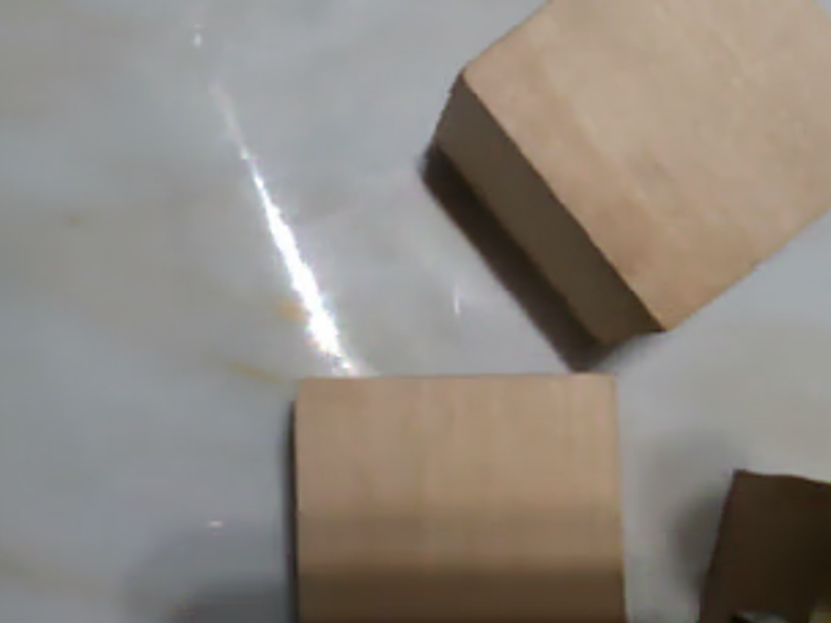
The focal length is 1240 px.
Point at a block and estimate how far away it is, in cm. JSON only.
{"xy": [676, 113], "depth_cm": 22.5}
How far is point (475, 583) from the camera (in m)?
0.22
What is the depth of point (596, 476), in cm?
22.1
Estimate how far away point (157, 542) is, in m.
0.28
